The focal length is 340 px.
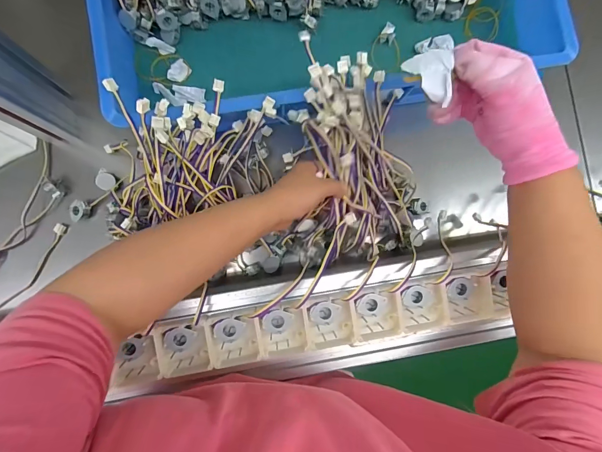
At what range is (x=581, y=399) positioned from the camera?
0.766 feet

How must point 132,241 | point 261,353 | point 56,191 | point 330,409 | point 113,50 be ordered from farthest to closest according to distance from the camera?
point 56,191 > point 113,50 > point 261,353 > point 132,241 > point 330,409

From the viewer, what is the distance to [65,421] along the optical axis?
0.20m

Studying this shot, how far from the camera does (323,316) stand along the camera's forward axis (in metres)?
0.36

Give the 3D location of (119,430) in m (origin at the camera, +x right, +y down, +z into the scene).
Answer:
(-0.118, 0.133, 0.219)

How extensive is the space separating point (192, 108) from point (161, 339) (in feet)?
0.85

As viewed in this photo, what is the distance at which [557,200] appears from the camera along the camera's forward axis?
0.906 ft

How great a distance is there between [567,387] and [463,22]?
20.63 inches

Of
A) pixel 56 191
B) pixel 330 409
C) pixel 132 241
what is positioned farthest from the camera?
pixel 56 191

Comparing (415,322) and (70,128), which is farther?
(70,128)

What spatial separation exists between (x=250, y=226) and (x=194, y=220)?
0.06 meters

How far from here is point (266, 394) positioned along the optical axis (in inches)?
10.82

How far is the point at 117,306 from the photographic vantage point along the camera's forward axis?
0.878 feet

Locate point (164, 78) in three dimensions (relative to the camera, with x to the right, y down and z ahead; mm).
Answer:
(-197, -214, 487)

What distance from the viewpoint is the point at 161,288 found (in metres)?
0.28

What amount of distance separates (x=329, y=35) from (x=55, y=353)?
551mm

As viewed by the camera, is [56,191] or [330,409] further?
[56,191]

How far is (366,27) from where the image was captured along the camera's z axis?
540 millimetres

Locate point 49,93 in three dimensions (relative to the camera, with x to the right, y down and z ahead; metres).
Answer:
(-0.333, -0.175, 0.444)

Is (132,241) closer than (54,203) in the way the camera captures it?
Yes

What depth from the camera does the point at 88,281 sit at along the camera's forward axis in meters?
0.26

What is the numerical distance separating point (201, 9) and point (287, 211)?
32.5 centimetres

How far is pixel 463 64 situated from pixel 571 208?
0.15m
